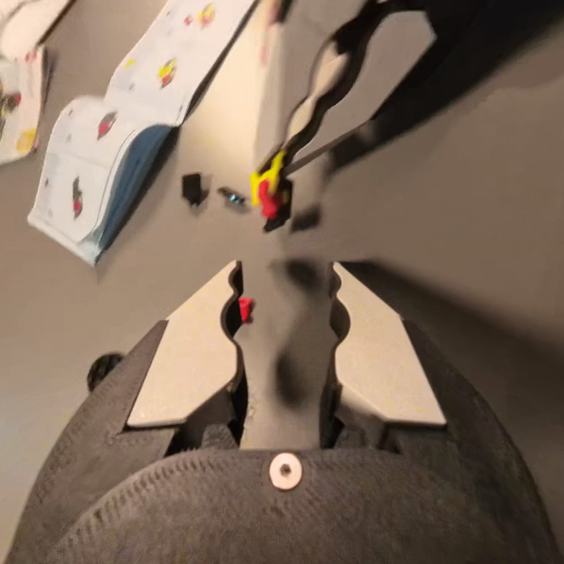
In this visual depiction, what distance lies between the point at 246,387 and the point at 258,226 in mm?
103

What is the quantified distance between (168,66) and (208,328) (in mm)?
265

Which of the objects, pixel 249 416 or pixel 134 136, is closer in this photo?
pixel 249 416

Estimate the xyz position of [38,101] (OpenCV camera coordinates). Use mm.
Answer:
(-249, -183, 286)

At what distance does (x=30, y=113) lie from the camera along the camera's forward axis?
28.6cm

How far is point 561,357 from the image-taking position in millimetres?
116

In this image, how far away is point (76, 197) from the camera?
0.713 ft

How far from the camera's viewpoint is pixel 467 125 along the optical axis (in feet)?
0.51

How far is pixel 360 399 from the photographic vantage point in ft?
0.21

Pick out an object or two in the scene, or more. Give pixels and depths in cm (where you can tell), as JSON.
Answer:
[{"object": "open instruction booklet", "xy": [117, 140], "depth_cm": 20.4}, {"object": "loose red brick", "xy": [245, 311]}, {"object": "grey desk", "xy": [451, 249], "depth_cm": 14.2}]

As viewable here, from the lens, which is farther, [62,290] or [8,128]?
[8,128]

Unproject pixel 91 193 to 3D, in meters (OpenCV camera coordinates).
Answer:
(-0.145, -0.067, 0.209)

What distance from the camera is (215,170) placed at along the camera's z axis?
0.20 meters

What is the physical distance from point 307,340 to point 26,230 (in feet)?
0.90

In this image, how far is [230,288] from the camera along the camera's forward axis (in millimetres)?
110

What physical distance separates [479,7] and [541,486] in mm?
214

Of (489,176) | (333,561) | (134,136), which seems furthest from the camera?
(134,136)

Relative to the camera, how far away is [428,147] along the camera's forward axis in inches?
6.29
